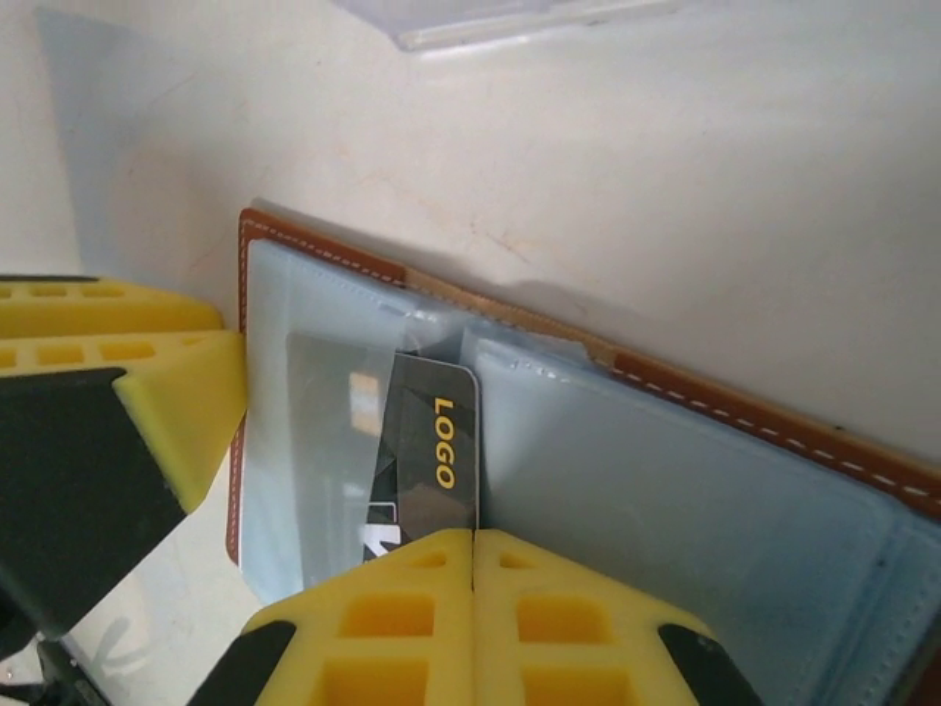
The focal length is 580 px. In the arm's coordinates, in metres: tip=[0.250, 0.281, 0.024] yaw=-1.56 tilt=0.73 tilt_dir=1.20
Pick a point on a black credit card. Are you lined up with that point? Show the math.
Black credit card: at (438, 441)
Going straight down, the gripper lands at: (503, 541)
Gap right in the image ~ -0.012 m
Gap up in the image ~ 0.016 m
Image right, in the arm's axes = (cos(yaw), sin(yaw)) = (cos(-1.56), sin(-1.56)) = (0.011, -1.000)
Image up, in the arm's axes = (-sin(yaw), cos(yaw)) = (1.000, 0.011)
Move = gap right * image right + gap up * image up = -0.012 * (0.011, -1.000) + 0.016 * (1.000, 0.011) = (0.016, 0.012) m
Goal = tip + move = (0.250, 0.281) + (0.016, 0.012) = (0.266, 0.293) m
Length of the move = sqrt(0.016**2 + 0.012**2) = 0.02000 m
Lined up (within 0.02 m)? 0.02000 >= 0.02, so no
